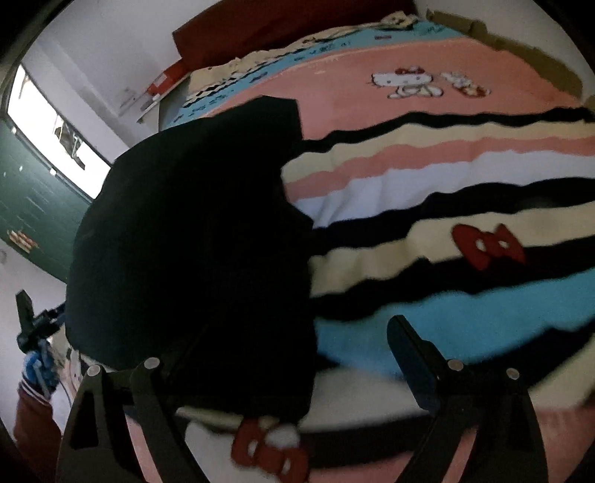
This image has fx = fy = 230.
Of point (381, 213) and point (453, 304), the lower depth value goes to point (453, 304).
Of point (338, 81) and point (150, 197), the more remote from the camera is point (338, 81).
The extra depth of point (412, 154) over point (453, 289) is eleven centimetres.
